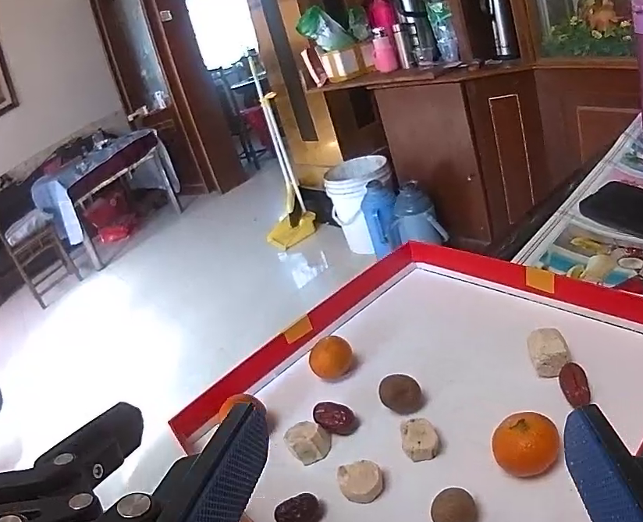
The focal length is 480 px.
The depth gap between the spot at pixel (531, 381) and the farther spot at pixel (379, 12) is 1.60 m.
For the spot at pixel (228, 164) versus the spot at pixel (82, 104), the deeper object is the spot at pixel (82, 104).
In this photo, of the spot at pixel (154, 73) and the spot at pixel (402, 472), the one closer to the camera is the spot at pixel (402, 472).
As the crow flies, the spot at pixel (154, 73) to the spot at pixel (531, 381) is 4.51 m.
The direct distance between the spot at pixel (379, 12) and the spot at pixel (215, 29) works out to 3.00 m.
Taking depth into account, the spot at pixel (82, 104) and the spot at pixel (228, 164) are 2.16 m apart.
